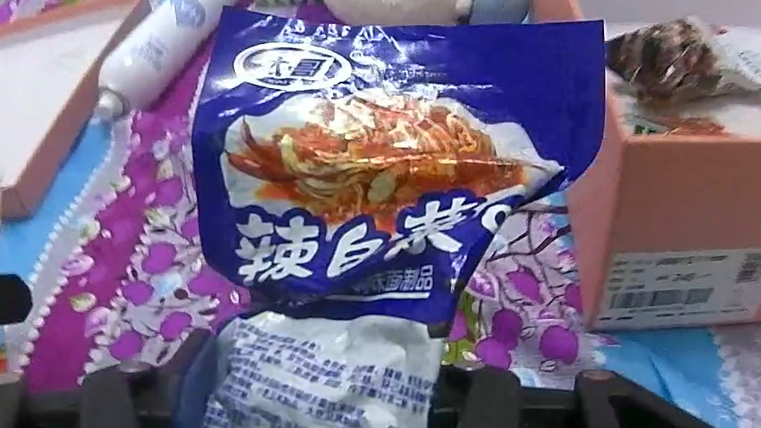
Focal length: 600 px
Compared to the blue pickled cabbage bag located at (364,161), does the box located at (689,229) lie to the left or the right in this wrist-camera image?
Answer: right
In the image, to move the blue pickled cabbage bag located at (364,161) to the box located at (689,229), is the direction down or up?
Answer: down
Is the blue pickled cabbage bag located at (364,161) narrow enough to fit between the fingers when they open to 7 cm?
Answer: no
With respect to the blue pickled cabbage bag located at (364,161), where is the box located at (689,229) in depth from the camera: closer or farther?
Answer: farther
